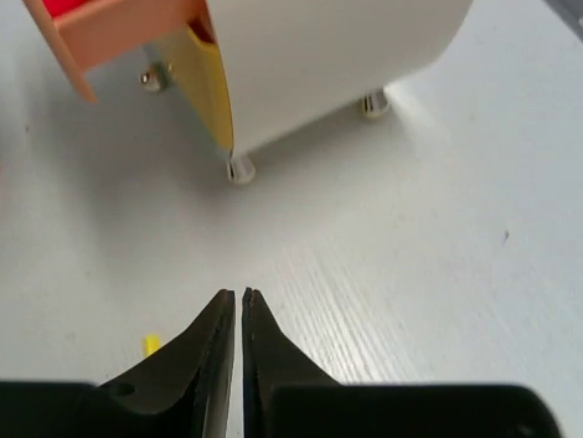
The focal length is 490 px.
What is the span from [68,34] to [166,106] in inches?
9.45

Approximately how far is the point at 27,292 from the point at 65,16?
0.781 feet

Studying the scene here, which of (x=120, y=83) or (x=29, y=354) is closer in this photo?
(x=29, y=354)

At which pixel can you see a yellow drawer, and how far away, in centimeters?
(205, 86), 25.8 centimeters

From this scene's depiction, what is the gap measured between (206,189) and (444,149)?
7.80 inches

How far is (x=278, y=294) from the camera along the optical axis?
353 millimetres

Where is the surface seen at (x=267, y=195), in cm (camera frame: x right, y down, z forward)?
(-2.0, -1.8, 39.1)

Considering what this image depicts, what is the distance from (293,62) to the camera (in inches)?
10.23

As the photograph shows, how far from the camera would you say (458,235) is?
376mm

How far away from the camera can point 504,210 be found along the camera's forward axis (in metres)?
0.386

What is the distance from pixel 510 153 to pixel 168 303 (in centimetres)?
29.8

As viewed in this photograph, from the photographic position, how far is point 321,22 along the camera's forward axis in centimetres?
25.0

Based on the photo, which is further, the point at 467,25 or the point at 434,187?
the point at 467,25

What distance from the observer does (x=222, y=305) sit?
130 millimetres

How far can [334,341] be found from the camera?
1.109 feet

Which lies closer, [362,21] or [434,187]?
[362,21]

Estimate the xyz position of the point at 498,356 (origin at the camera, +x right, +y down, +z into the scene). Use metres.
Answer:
(0.140, 0.094, 0.334)

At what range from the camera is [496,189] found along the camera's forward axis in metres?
0.395
